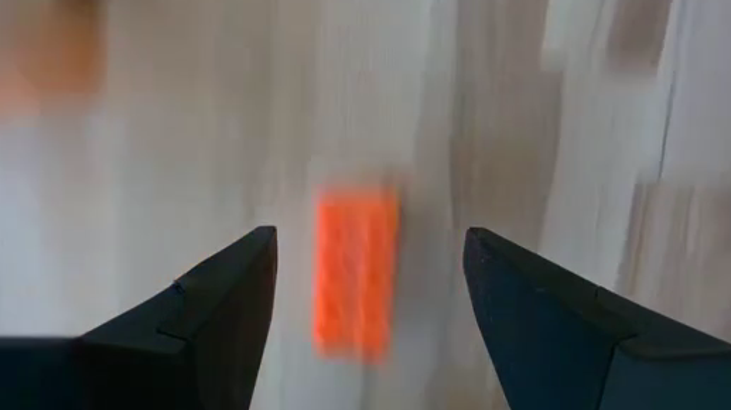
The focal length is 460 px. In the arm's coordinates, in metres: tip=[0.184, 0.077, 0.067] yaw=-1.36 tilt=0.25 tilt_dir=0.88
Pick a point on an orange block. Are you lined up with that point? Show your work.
Orange block: pixel (357, 225)
Where the gripper would land: (393, 188)
Offset right in the picture ~ -0.014 m
Offset up in the picture ~ -0.013 m
Picture right, in the arm's axes = (cos(yaw), sin(yaw)) = (cos(-1.36), sin(-1.36)) = (0.209, -0.978)
Picture up, in the arm's axes = (-sin(yaw), cos(yaw)) = (0.978, 0.209)
Move = offset right * picture right + offset up * picture up = -0.014 * (0.209, -0.978) + (-0.013) * (0.978, 0.209) = (-0.016, 0.011) m
Goal = tip + move = (0.184, 0.077) + (-0.016, 0.011) = (0.168, 0.088) m
Length of the move = sqrt((-0.016)**2 + 0.011**2) = 0.019 m
Lined up (within 0.02 m)? 0.019 < 0.02, so yes
